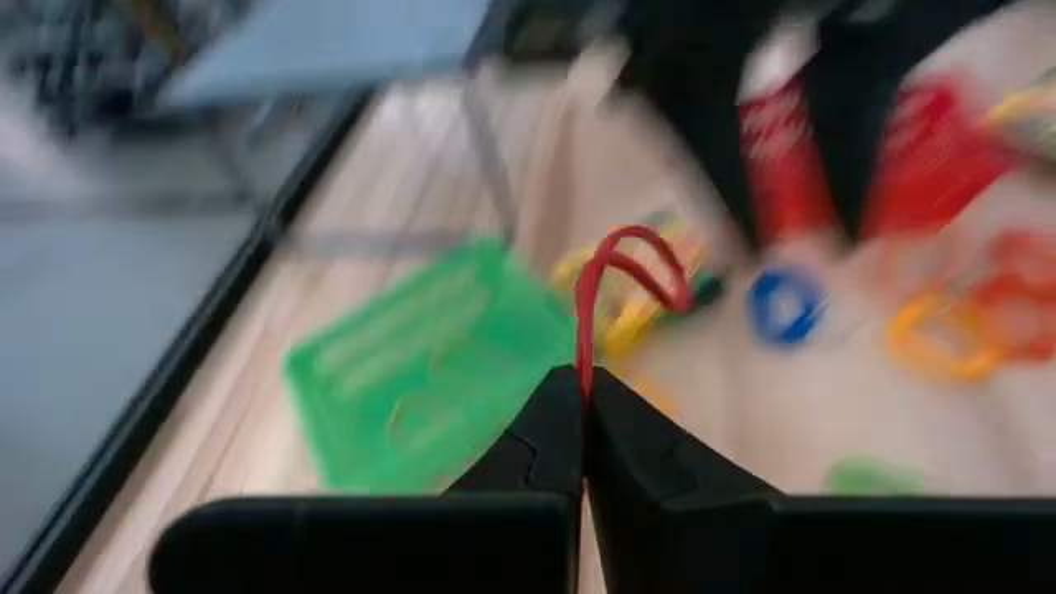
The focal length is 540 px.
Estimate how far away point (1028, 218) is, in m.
0.350
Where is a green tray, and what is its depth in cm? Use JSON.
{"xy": [433, 372], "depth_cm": 36.1}
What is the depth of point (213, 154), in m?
2.426
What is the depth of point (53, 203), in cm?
243.2
